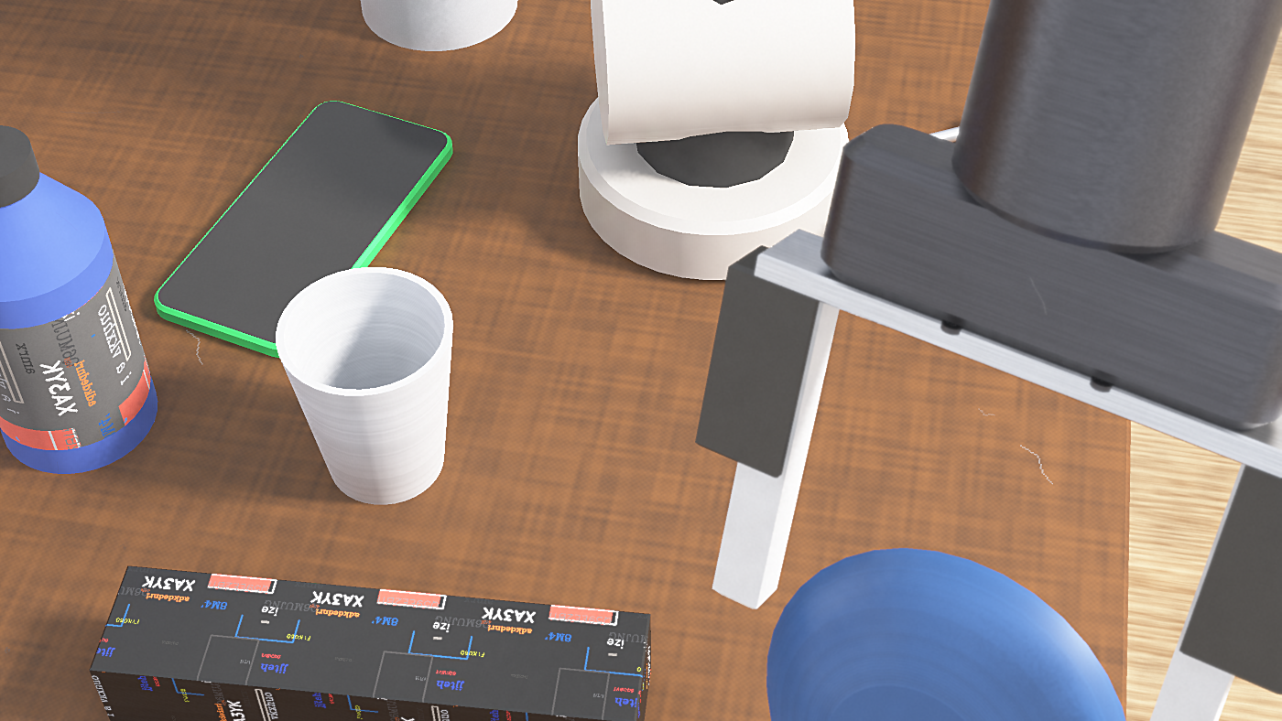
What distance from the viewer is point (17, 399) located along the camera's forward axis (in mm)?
708

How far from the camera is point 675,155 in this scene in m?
0.792

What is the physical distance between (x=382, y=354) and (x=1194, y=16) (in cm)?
45.0

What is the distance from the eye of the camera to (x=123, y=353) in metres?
0.719

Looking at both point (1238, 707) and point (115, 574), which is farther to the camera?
point (1238, 707)

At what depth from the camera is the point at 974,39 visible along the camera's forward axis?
92.3 centimetres

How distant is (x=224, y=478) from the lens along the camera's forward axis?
0.739m

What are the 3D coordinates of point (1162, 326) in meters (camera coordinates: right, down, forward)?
(0.104, -0.007, 0.371)

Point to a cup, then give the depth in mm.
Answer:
(369, 351), 732 mm

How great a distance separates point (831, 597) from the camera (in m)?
0.454

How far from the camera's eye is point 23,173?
0.654 metres

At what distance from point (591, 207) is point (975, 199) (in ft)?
1.496

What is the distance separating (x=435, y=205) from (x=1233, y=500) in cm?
52.1

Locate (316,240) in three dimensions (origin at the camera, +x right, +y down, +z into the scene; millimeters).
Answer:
(-143, -53, 818)

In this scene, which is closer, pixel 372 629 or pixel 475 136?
pixel 372 629

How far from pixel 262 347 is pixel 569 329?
5.09 inches

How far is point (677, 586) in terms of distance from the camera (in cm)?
70.2

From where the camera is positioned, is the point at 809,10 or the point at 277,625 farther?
the point at 809,10
